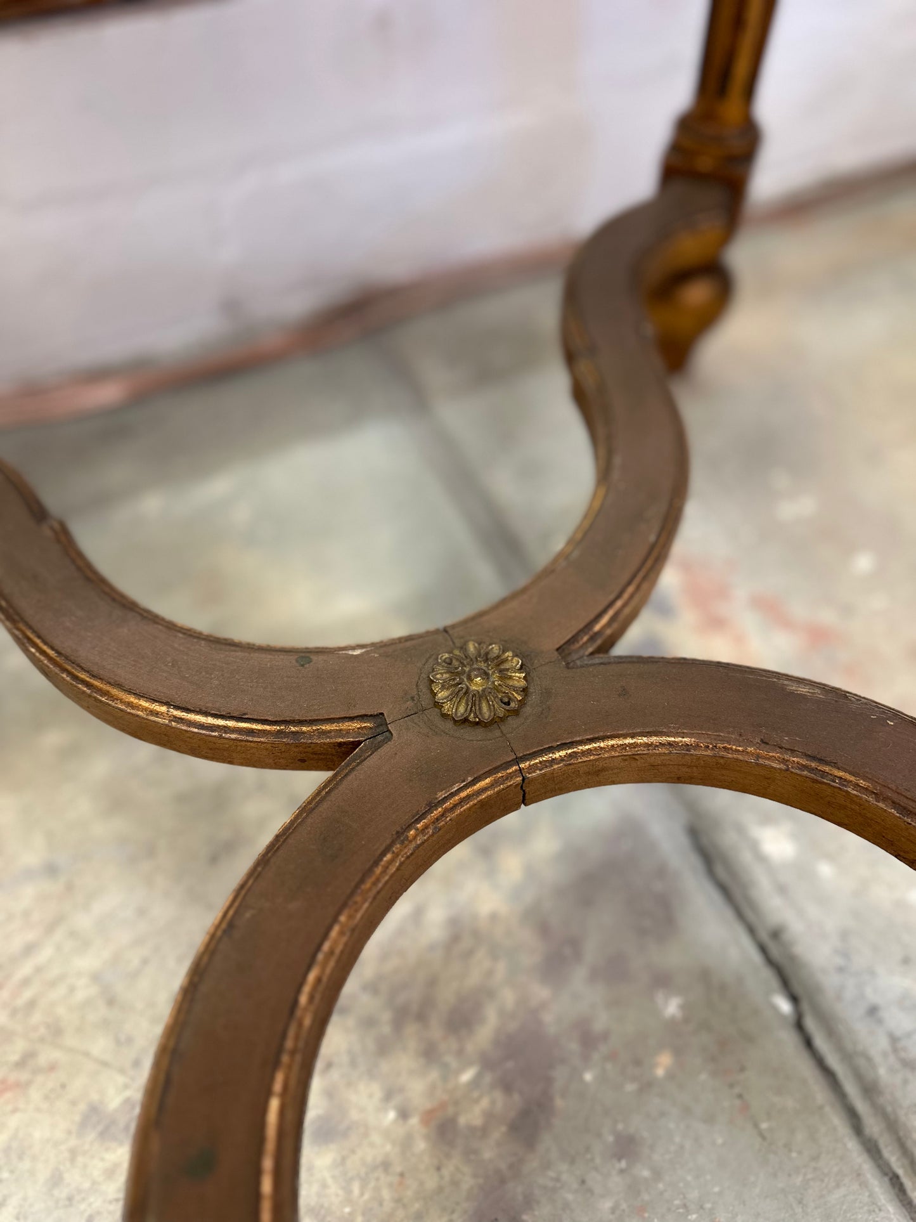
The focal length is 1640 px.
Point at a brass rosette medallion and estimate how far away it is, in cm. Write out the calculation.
Position in the image: (478, 683)
Edges: (430, 685), (527, 682)
Apparent size = sqrt((527 - 430)**2 + (685 - 682)**2) = 97 px
Physical size ~ 3.0 cm
Depth = focal length * physical size / apparent size = 1640 * 3.0 / 97 = 50.7 cm
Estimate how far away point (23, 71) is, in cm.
68.5
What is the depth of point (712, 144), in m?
0.690
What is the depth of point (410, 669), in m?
0.514
